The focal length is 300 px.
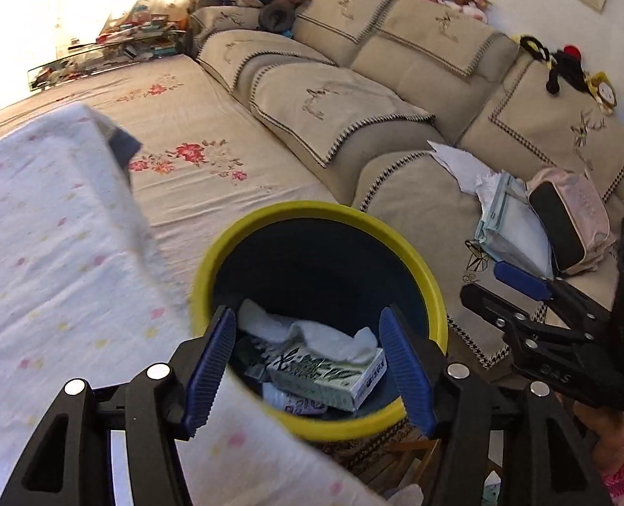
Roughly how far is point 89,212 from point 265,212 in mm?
168

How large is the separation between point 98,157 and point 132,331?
7.83 inches

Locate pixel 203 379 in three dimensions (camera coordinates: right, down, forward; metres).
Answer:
(-0.031, 0.037, 0.077)

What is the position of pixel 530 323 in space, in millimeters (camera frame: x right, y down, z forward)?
(134, 45, 145)

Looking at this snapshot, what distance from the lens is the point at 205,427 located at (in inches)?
5.23

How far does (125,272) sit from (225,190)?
0.845 meters

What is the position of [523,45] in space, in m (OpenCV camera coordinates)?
(0.961, -0.908, 0.833)

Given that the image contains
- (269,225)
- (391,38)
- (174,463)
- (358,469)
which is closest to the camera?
(174,463)

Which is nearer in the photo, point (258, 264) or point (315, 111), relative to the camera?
point (258, 264)

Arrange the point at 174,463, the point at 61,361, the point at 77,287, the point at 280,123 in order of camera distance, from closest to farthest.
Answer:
the point at 174,463, the point at 61,361, the point at 77,287, the point at 280,123

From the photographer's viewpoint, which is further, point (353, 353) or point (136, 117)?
point (136, 117)

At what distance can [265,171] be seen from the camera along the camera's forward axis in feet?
3.510

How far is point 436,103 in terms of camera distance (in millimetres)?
1105

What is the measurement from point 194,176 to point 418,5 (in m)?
1.369

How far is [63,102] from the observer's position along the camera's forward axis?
1139 mm

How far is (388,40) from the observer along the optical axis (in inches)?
47.42

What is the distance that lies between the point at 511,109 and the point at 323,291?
1.127 m

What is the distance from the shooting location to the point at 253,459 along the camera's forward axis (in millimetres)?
129

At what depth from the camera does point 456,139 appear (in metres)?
1.128

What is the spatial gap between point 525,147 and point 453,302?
706 mm

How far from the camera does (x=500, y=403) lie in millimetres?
64

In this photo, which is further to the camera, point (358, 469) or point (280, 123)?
point (280, 123)

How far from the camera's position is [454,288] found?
2.308 ft
